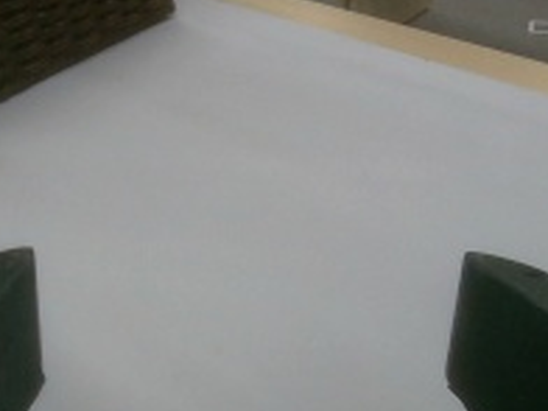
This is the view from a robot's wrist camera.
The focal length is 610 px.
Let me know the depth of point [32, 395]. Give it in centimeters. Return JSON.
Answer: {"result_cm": 9.1}
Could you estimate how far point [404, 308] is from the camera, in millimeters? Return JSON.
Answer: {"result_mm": 271}
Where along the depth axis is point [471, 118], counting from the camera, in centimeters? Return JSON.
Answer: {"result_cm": 40.0}
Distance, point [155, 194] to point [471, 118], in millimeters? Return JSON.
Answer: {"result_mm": 204}
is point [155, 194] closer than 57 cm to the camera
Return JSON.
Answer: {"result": true}
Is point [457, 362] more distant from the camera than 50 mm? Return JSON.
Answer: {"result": true}
